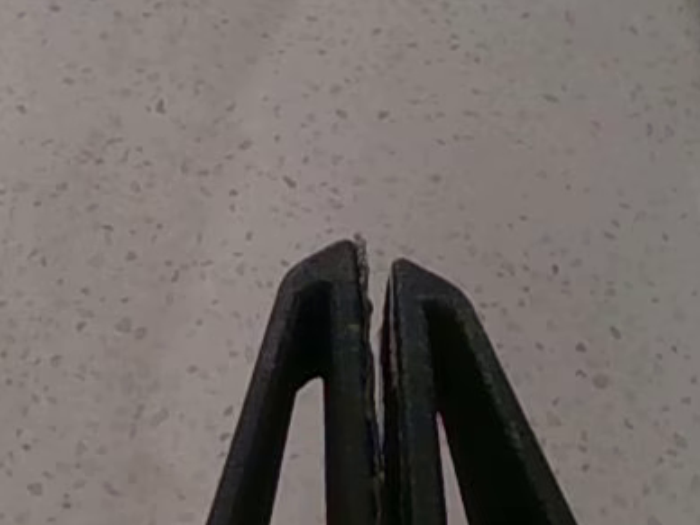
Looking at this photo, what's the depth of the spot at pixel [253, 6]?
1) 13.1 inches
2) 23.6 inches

1)

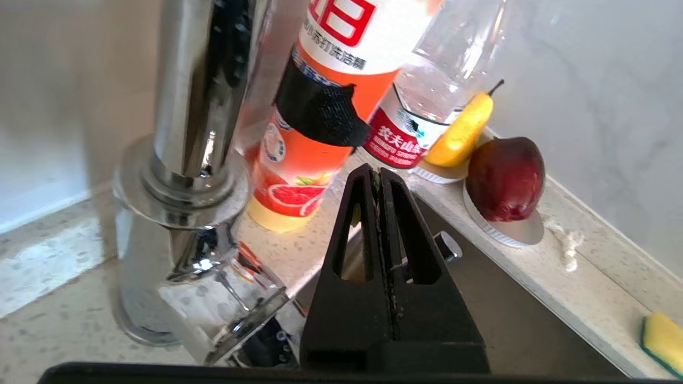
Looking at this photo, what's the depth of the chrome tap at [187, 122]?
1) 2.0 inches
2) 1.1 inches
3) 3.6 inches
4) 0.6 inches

3)

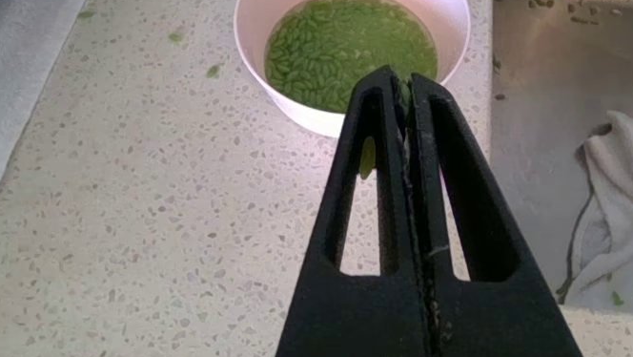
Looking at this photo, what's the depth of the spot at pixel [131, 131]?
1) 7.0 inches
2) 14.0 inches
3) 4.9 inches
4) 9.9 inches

2)

